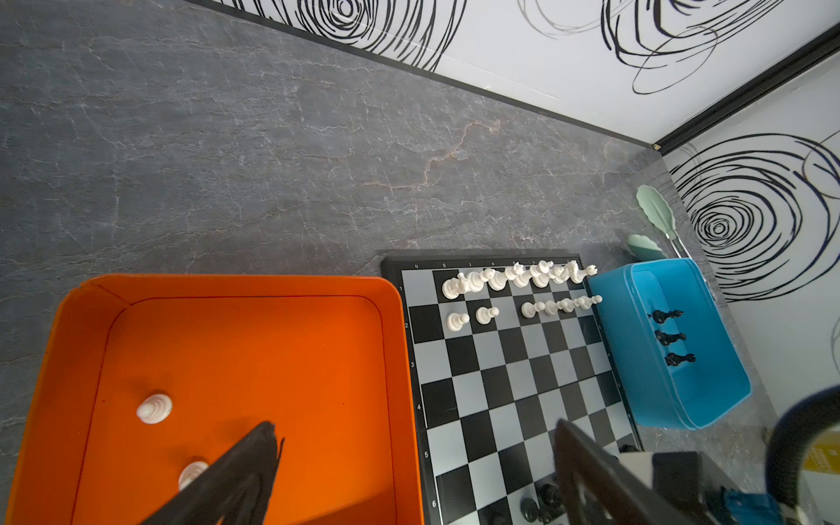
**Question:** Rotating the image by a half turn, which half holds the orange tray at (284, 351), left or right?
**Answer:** right

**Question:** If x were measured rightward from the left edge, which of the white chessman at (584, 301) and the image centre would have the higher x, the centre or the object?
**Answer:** the object

